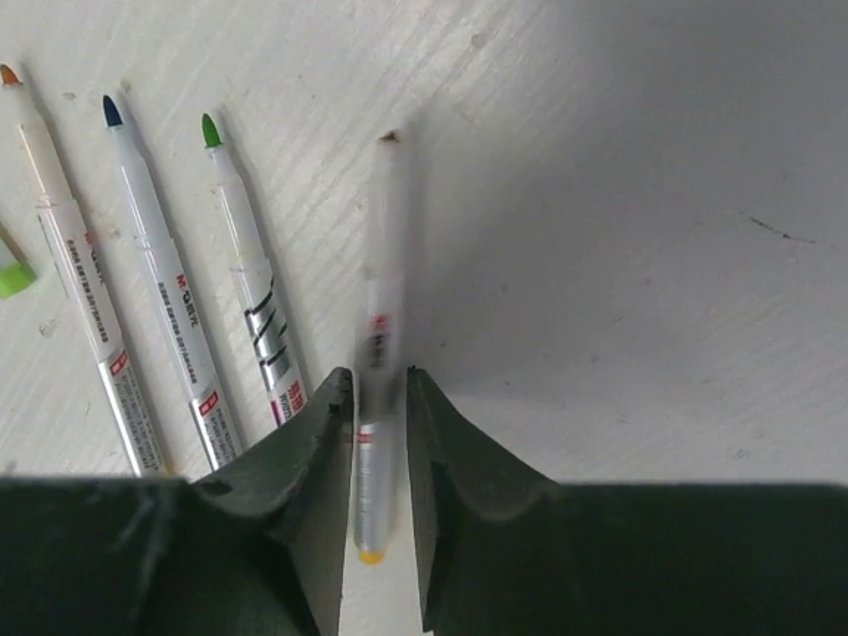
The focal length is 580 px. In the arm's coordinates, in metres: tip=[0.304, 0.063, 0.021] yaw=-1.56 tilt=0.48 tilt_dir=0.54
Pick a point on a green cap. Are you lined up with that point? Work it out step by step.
Green cap: pixel (12, 278)
Going straight down, the gripper lands at: (380, 379)
Gap right in the image: about -0.109 m
Gap up in the image: about 0.018 m
Image right, in the arm's axes = (cos(yaw), sin(yaw)) = (cos(-1.56), sin(-1.56)) = (0.011, -1.000)
Image up, in the arm's axes = (-sin(yaw), cos(yaw)) = (1.000, 0.011)
Move = gap right * image right + gap up * image up = -0.109 * (0.011, -1.000) + 0.018 * (1.000, 0.011) = (0.017, 0.109) m
New position = tip + move = (0.304, 0.063) + (0.017, 0.109) = (0.321, 0.172) m
Distance to move = sqrt(0.017^2 + 0.109^2) = 0.110 m
Lined up (within 0.02 m)? 0.110 >= 0.02, so no
